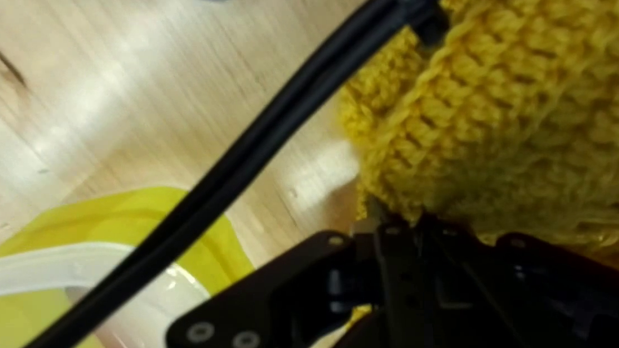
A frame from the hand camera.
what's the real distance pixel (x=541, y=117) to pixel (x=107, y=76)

16.0 cm

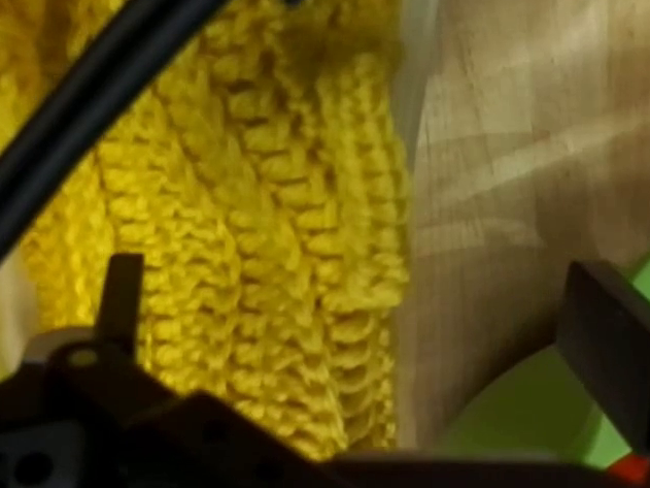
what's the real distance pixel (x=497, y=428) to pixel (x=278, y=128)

11.8 cm

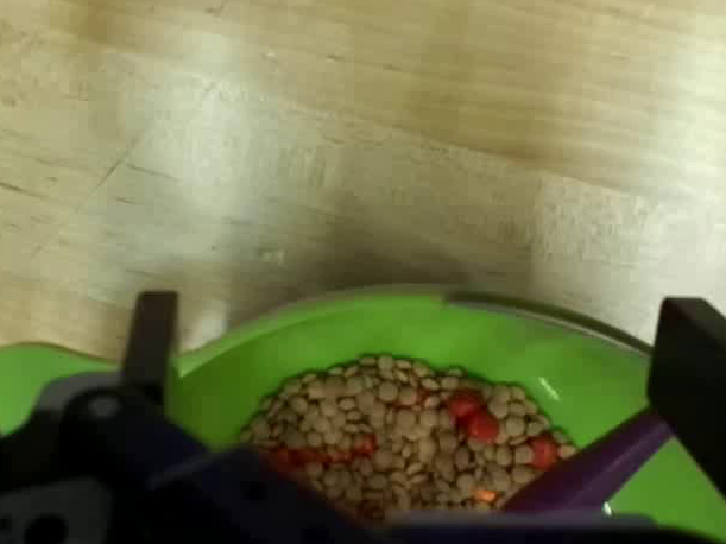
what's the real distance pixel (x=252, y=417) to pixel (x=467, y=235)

8.6 cm

